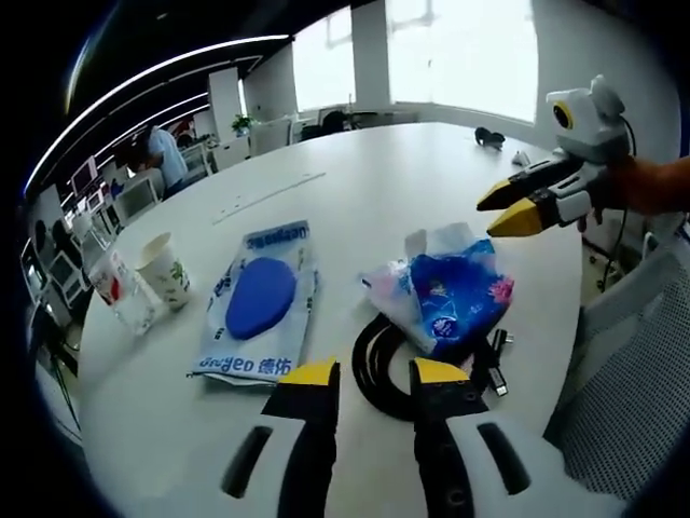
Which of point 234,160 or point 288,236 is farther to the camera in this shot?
point 234,160

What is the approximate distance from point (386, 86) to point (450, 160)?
7.893 ft

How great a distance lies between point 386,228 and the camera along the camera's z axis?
1.046ft

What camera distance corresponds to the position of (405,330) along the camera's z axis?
0.530ft

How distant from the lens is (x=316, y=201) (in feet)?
1.328

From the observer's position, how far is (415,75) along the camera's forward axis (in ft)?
6.086

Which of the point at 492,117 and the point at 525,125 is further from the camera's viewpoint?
the point at 492,117

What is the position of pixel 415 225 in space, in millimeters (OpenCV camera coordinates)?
(70, -59, 322)

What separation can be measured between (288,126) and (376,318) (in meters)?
1.968

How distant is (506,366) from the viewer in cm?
15.3

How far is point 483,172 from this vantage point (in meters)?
0.517

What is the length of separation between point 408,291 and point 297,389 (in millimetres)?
108

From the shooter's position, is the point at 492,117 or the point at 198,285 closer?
the point at 198,285

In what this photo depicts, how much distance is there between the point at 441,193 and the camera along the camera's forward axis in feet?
1.322

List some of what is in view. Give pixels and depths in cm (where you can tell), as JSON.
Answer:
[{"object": "coiled black cable", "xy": [380, 372]}, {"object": "blue disc", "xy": [261, 300], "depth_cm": 21.3}, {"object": "paper cup", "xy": [165, 271]}, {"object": "white table", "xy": [356, 183], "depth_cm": 45.9}, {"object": "blue tissue pack", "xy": [453, 292], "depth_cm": 17.7}, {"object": "clear bottle", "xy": [122, 288]}]

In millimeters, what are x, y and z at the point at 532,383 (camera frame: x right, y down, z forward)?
(139, 99, 135)

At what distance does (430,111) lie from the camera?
1992mm

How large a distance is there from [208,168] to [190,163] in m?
0.278
